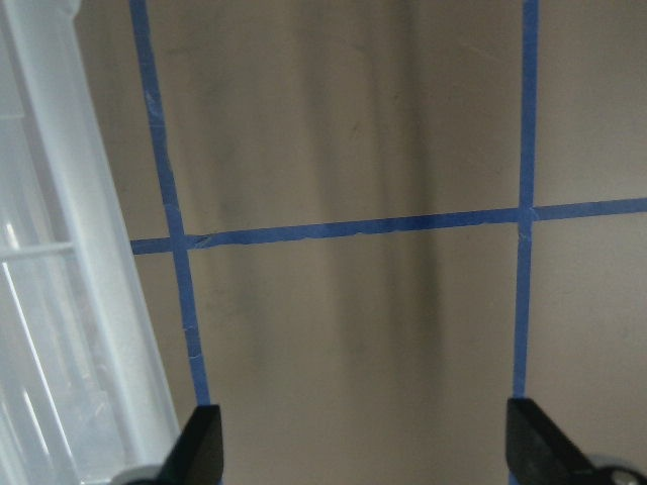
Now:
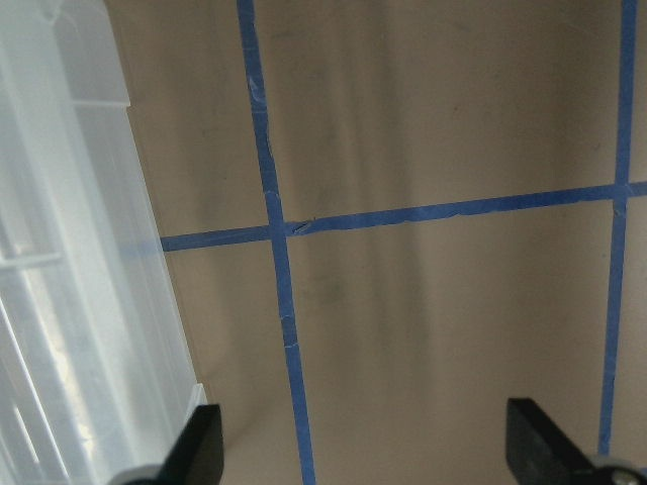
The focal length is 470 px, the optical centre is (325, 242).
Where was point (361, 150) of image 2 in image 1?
[261, 166]
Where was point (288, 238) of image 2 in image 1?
[189, 251]
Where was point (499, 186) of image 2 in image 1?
[401, 206]
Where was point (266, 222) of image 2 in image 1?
[167, 235]
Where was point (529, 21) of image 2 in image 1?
[428, 44]
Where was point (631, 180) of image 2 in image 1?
[535, 204]
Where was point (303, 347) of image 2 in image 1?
[208, 358]
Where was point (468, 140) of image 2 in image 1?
[369, 160]
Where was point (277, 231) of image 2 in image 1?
[178, 244]
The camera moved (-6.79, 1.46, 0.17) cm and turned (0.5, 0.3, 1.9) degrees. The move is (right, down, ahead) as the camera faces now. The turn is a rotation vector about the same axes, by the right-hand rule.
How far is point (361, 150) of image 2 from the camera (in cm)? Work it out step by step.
In image 1: (261, 166)
Lens distortion: small
Without the rotation = (261, 166) rotated by (-0.5, -0.3, -1.9) degrees = (256, 172)
Shift in x = 256 - 361 = -105 px
Pixels from centre = 256 - 325 = -69 px
Depth = (focal length * move right - pixels from centre * move ahead) / shift = (470 * (-6.79) - (-69) * 0.17) / (-105) = (-3191.3 - (-11.73)) / (-105) = -3179.57 / (-105) = 30.3 cm
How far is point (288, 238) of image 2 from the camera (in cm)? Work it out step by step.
In image 1: (189, 251)
Lens distortion: small
Without the rotation = (189, 251) rotated by (-0.5, -0.3, -1.9) degrees = (187, 260)
Shift in x = 187 - 288 = -101 px
Pixels from centre = 187 - 325 = -138 px
Depth = (focal length * move right - pixels from centre * move ahead) / shift = (470 * (-6.79) - (-138) * 0.17) / (-101) = (-3191.3 - (-23.46)) / (-101) = -3167.84 / (-101) = 31.4 cm
